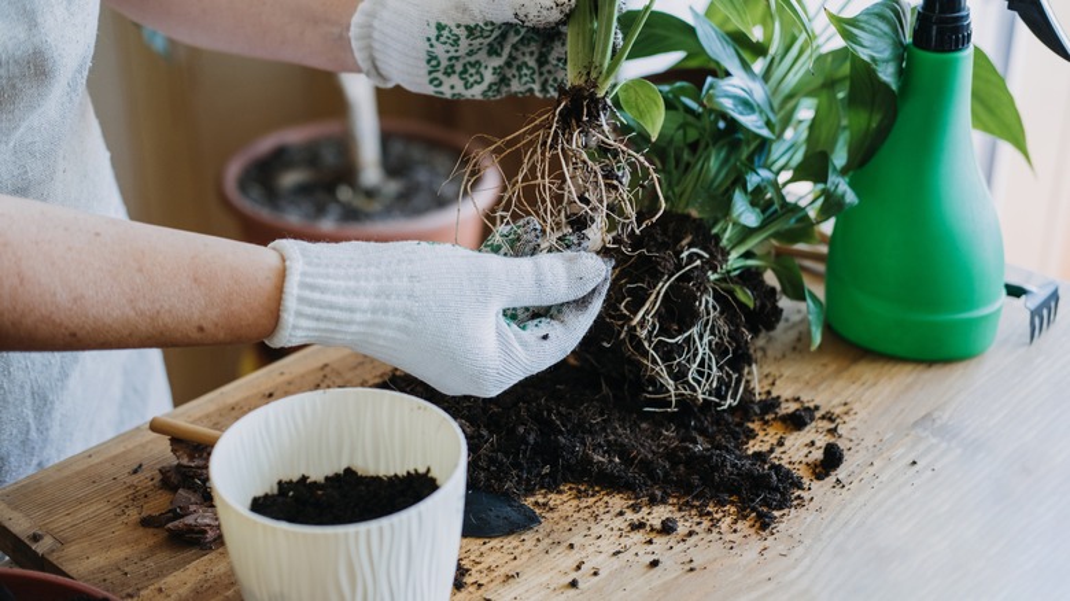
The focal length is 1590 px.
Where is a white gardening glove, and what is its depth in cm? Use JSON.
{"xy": [439, 309], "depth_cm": 83.6}
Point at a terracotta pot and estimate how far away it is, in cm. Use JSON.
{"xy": [379, 229], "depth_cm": 154.0}
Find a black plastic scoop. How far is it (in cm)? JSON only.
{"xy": [495, 515], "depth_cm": 88.8}
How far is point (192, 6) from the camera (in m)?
1.025
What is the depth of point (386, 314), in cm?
83.2
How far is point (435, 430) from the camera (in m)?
0.806
